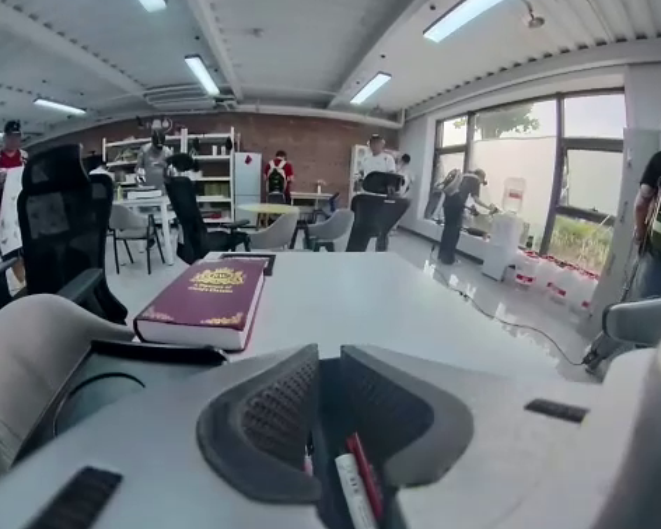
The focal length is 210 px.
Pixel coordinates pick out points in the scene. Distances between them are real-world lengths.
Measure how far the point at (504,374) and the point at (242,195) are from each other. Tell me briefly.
approx 409 centimeters
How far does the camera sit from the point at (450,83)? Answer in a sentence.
The camera is 242 centimeters from the point at (450,83).
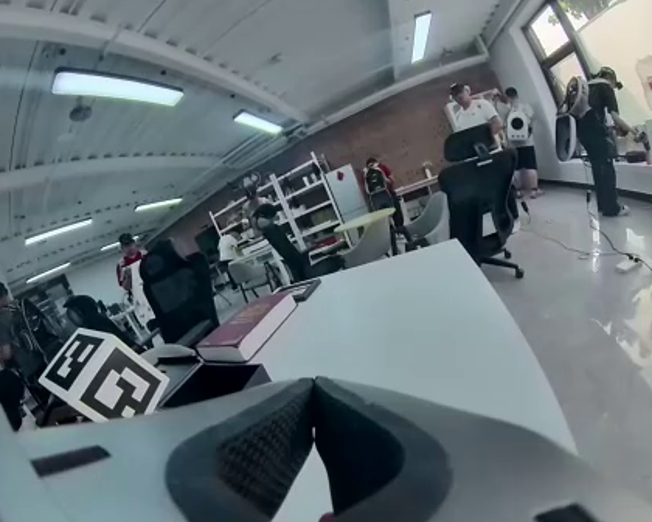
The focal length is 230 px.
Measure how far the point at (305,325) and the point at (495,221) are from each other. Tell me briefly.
approx 146 centimeters
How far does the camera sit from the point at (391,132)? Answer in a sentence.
The camera is 391 centimeters from the point at (391,132).
